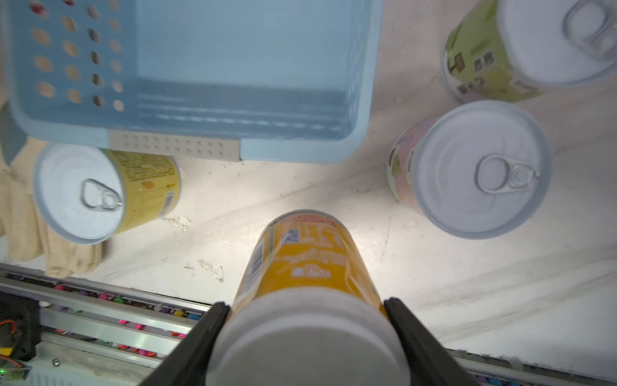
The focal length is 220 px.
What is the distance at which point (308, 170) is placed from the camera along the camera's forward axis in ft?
0.653

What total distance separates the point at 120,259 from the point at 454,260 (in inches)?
13.26

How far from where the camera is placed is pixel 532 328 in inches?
7.67

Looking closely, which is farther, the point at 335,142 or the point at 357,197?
the point at 357,197

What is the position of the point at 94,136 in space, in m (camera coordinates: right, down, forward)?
(-0.122, -0.028, 0.126)

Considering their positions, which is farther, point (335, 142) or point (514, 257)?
point (514, 257)

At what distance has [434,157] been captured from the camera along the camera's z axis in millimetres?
129

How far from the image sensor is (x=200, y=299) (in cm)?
23.1

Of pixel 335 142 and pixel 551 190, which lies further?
pixel 551 190

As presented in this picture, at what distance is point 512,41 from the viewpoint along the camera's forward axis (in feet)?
0.385

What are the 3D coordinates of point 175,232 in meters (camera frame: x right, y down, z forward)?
(-0.133, 0.042, 0.223)

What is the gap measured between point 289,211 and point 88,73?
0.589 ft

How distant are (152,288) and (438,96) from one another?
33.0 cm

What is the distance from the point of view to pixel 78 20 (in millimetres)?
150

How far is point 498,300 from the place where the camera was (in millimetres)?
195

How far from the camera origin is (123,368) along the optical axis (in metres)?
0.253

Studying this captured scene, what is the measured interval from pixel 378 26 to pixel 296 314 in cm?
11.9
